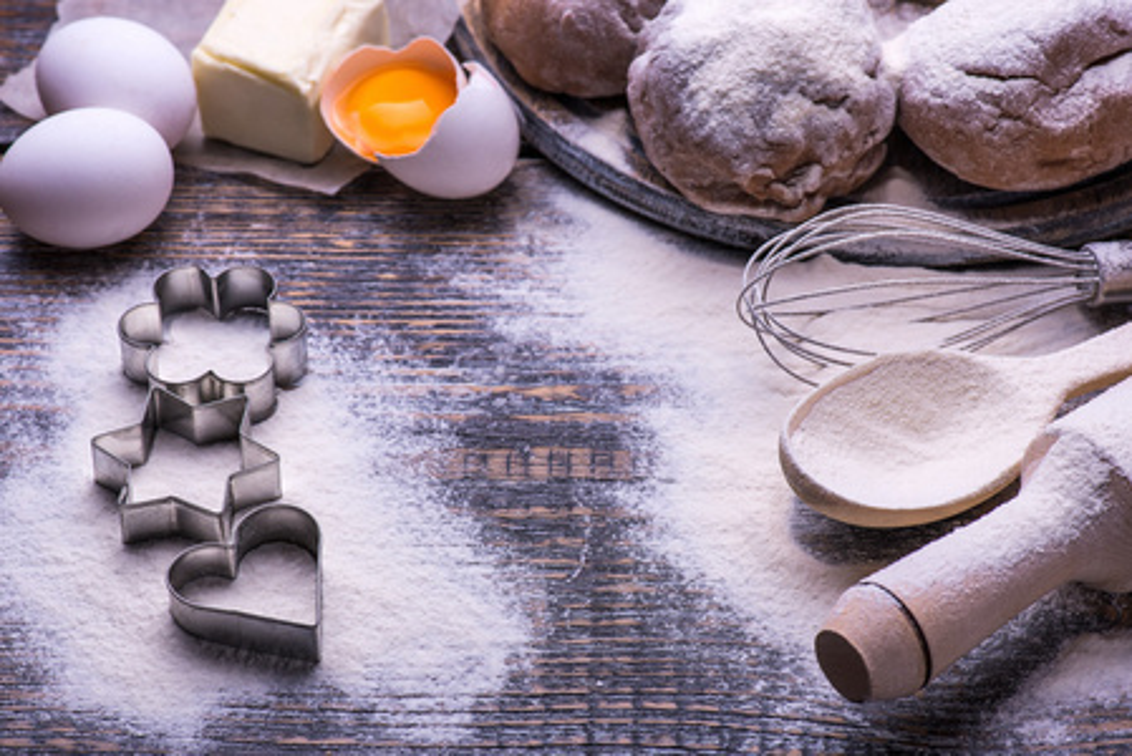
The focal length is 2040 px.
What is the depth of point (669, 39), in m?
0.500
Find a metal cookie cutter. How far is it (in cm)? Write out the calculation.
Location: (220, 306)
Endpoints: (119, 321), (306, 346)
Size in pixels = √((306 − 119)² + (346 − 321)²) = 189 px
Actual size ≈ 4.5 cm
Depth = focal length × actual size ÷ size in pixels = 2040 × 4.5 ÷ 189 = 48.6 cm
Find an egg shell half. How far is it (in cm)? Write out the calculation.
Location: (455, 134)
Endpoints: (336, 69), (513, 165)
Size in pixels = √((513 − 336)² + (165 − 69)²) = 201 px
Actual size ≈ 5.0 cm
Depth = focal length × actual size ÷ size in pixels = 2040 × 5.0 ÷ 201 = 50.7 cm
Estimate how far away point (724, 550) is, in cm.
44.2
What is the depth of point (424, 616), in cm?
42.9
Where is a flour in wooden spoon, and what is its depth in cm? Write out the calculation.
Location: (918, 432)
Endpoints: (792, 452), (1052, 404)
Size in pixels = √((1052 − 792)² + (452 − 404)²) = 264 px
Actual size ≈ 5.8 cm
Depth = focal length × actual size ÷ size in pixels = 2040 × 5.8 ÷ 264 = 44.8 cm
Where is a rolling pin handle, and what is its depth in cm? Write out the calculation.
Location: (873, 646)
Endpoints: (845, 593), (898, 696)
Size in pixels = √((898 − 845)² + (696 − 593)²) = 116 px
Actual size ≈ 2.3 cm
Depth = focal length × actual size ÷ size in pixels = 2040 × 2.3 ÷ 116 = 40.4 cm
